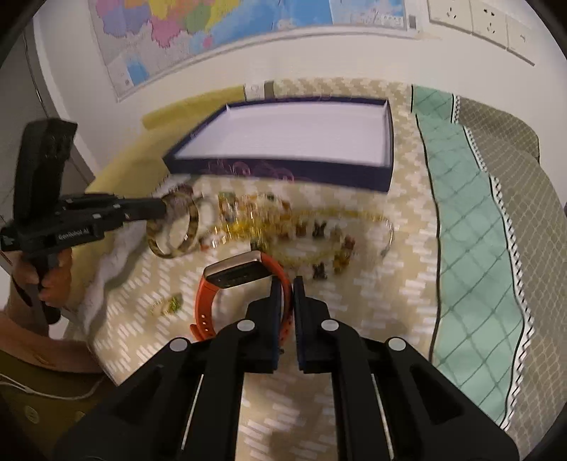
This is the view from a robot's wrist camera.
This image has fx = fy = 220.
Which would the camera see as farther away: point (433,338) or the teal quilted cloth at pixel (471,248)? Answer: Farther: the teal quilted cloth at pixel (471,248)
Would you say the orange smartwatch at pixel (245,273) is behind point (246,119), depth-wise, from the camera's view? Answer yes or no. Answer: no
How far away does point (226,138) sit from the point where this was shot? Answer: Roughly 32.0cm from the viewpoint.
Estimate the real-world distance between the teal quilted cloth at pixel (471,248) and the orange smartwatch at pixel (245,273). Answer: Estimated: 18.1cm.
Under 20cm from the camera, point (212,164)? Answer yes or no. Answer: no
